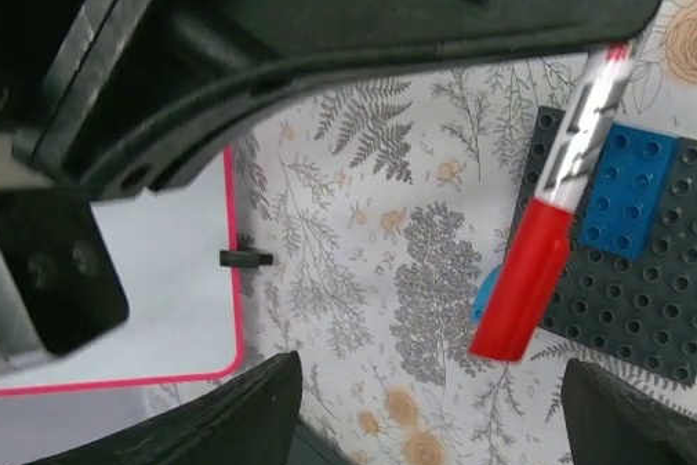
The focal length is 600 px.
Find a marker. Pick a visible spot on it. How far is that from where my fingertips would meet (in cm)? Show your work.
Where the fingertips would meet: pixel (427, 376), depth ≈ 14.9 cm
Marker: pixel (537, 257), depth ≈ 13.5 cm
Ahead = object depth - fingertip depth = 13.5 - 14.9 = -1.4 cm
Right of the fingertips ≈ 2.5 cm
Down from the fingertips ≈ -2.9 cm
Straight-line distance = sqrt(ahead^2 + right^2 + down^2) = sqrt((-1.4)^2 + 2.5^2 + (-2.9)^2) = 4.1 cm
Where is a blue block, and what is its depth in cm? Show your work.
Pixel: (638, 149)
Edge pixels: (608, 251), (645, 129)
Apparent span = sqrt((645 - 608)^2 + (251 - 129)^2) = 127 px
Real span ≈ 6.3 cm
Distance = focal length * real span / apparent span = 600 * 6.3 / 127 = 29.8 cm
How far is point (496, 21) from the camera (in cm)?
11.7
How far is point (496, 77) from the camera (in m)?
0.355
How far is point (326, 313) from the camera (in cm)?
47.3
